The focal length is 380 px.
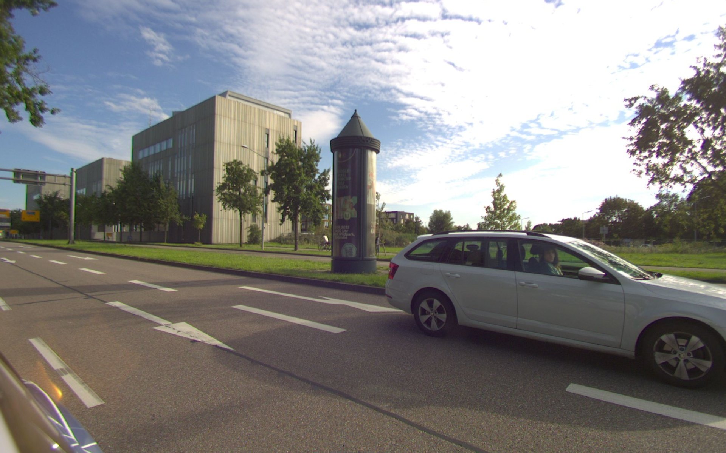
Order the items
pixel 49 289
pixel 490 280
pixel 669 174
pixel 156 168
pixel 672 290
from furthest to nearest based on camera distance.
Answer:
1. pixel 156 168
2. pixel 669 174
3. pixel 49 289
4. pixel 490 280
5. pixel 672 290

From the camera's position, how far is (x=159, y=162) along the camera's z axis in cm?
7511

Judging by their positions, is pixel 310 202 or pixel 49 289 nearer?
pixel 49 289

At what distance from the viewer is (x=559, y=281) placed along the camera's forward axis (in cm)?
427

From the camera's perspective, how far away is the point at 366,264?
1205cm

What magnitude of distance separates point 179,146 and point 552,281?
7582 centimetres

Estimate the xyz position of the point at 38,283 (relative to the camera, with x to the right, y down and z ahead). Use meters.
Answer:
(-9.51, 1.69, 11.26)

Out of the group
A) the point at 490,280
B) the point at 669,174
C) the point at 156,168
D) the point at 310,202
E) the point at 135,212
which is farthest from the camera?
the point at 156,168

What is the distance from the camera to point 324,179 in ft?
120

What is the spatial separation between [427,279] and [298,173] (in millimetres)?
29475

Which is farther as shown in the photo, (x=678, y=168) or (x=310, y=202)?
(x=310, y=202)

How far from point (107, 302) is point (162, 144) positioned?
252 ft

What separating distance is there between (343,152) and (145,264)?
38.6 feet

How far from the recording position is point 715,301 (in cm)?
359

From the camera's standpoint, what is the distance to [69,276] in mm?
12982

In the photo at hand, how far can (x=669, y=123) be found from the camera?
1827 centimetres

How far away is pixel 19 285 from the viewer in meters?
10.8

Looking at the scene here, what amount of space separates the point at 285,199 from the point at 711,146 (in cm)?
2926

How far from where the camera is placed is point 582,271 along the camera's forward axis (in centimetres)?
406

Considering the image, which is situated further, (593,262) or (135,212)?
(135,212)

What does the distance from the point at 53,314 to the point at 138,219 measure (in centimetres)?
5962

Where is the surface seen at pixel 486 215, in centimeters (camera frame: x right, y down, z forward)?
(781, -55, 2280)

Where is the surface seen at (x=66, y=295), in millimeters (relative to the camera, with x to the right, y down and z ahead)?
(-6891, 1622, 8944)
